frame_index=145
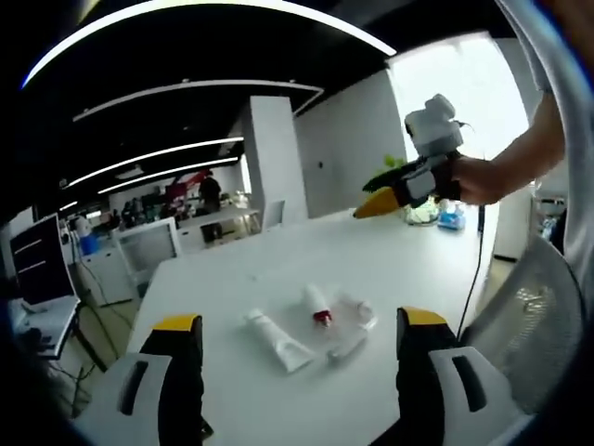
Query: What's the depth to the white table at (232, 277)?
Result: ~65.8 cm.
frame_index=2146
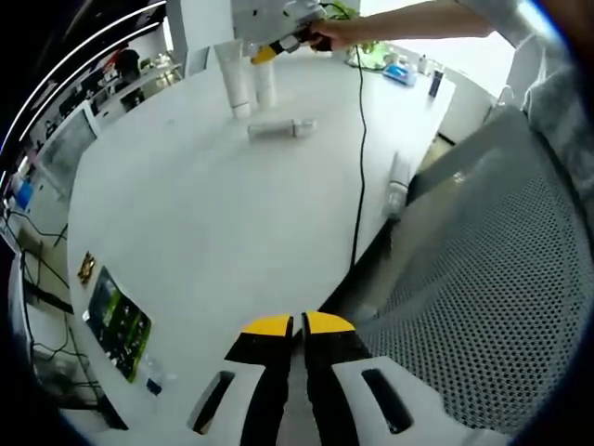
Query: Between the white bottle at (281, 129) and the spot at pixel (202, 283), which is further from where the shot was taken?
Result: The white bottle at (281, 129).
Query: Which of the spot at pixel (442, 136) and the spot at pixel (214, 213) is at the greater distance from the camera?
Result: The spot at pixel (442, 136).
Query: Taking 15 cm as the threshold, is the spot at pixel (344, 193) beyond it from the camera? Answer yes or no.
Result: Yes.
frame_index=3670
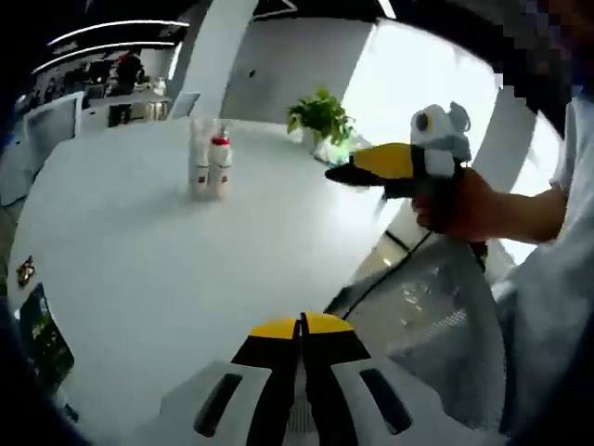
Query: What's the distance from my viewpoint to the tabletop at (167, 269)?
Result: ~23.4 cm.
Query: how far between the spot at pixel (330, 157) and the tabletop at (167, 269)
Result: ~94.1 cm.
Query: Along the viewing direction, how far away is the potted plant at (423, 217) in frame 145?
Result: ~92.3 cm.
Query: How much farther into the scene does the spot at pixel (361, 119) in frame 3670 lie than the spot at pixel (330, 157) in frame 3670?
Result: ~118.0 cm.
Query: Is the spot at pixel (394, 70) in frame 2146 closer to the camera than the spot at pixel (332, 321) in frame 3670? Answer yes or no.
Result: No.
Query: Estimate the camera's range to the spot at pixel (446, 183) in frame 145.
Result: ~18.6 cm.
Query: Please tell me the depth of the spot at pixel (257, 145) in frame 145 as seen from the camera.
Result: ~287.6 cm.
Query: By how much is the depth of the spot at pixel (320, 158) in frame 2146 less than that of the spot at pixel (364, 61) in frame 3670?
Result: 153.0 cm.
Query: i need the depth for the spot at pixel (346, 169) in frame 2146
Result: ~28.7 cm.
